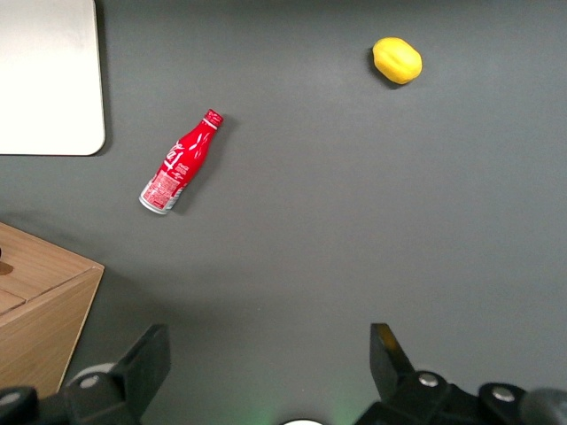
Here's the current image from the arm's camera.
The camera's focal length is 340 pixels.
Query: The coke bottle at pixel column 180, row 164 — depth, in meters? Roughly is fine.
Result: around 0.53 meters
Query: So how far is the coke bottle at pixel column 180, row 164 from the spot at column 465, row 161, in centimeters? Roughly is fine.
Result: around 48 centimeters
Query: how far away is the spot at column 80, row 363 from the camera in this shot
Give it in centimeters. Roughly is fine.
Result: around 64 centimeters
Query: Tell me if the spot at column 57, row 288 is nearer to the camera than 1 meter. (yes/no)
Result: yes
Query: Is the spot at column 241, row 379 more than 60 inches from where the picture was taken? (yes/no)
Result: no
